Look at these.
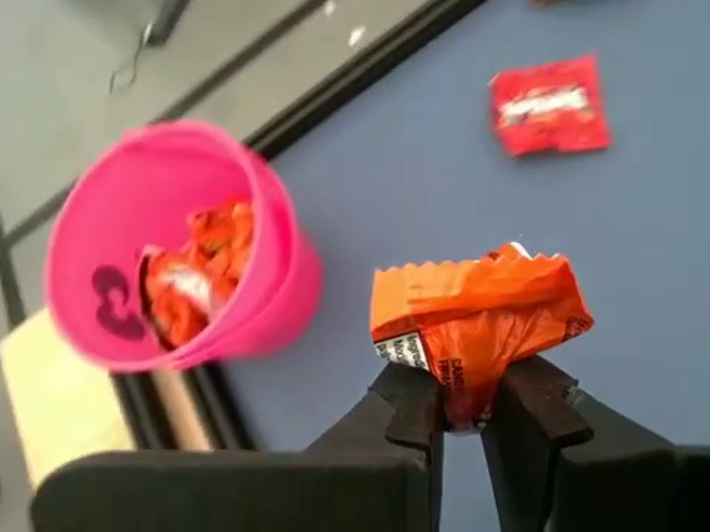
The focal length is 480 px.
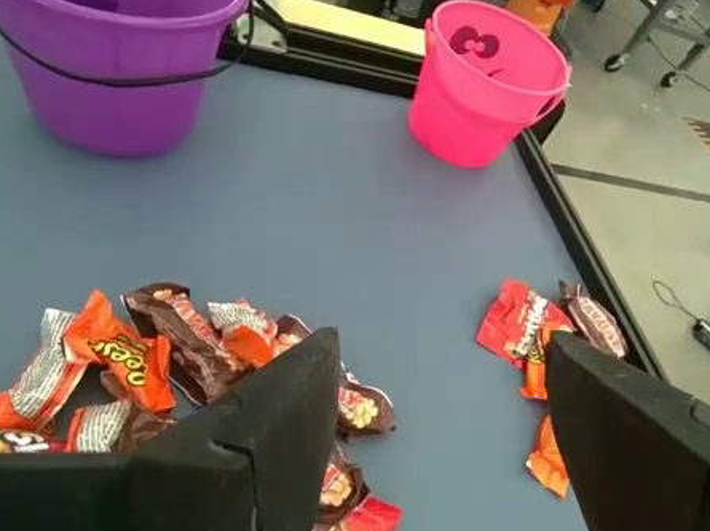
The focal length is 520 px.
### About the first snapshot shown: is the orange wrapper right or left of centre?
right

